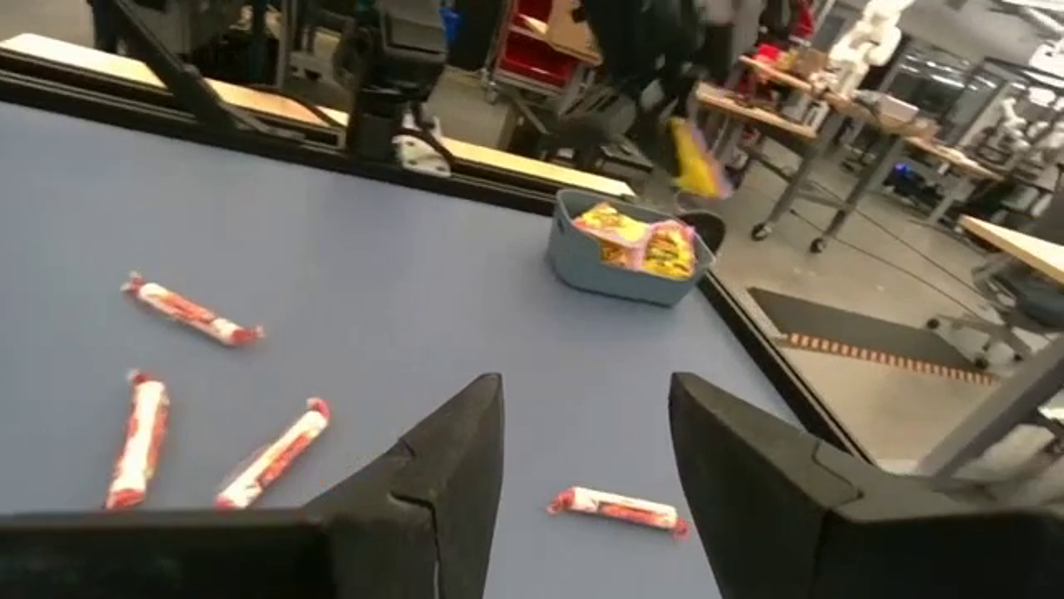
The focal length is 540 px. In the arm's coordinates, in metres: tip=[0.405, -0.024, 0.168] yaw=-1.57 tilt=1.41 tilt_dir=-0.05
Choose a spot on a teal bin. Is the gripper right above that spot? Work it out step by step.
Teal bin: pixel (627, 263)
Spot straight below the gripper: below the picture
Gap right in the picture ≈ 0.113 m
Gap up in the picture ≈ 0.362 m
Picture right, in the arm's axes = (cos(yaw), sin(yaw)) = (cos(-1.57), sin(-1.57)) = (0.001, -1.000)
Picture up, in the arm's axes = (-sin(yaw), cos(yaw)) = (1.000, 0.001)
Move = gap right × picture right + gap up × picture up = 0.113 × (0.001, -1.000) + 0.362 × (1.000, 0.001) = (0.362, -0.113) m
Goal = tip + move = (0.405, -0.024) + (0.362, -0.113) = (0.767, -0.137) m
Distance to move = √(0.362² + (-0.113)²) = 0.379 m
Lined up (within 0.02 m)? 0.379 ≥ 0.02, so no
